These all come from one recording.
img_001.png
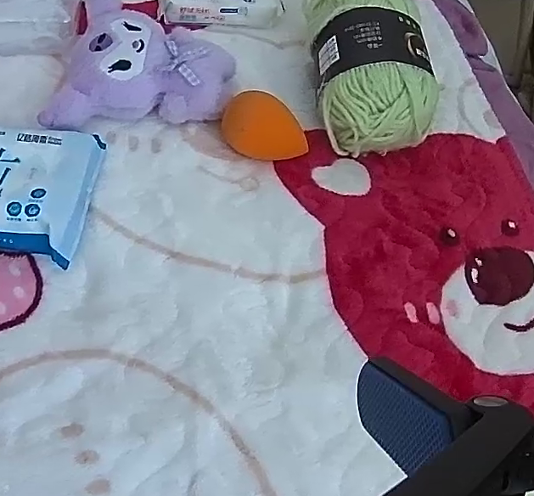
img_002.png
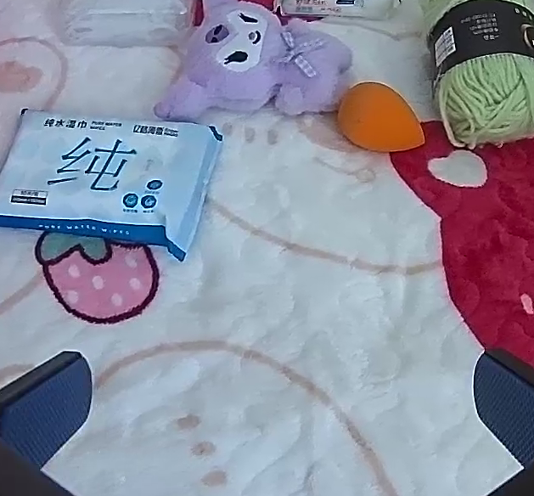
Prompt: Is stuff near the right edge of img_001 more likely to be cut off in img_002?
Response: yes

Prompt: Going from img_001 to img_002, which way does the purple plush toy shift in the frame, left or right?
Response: right

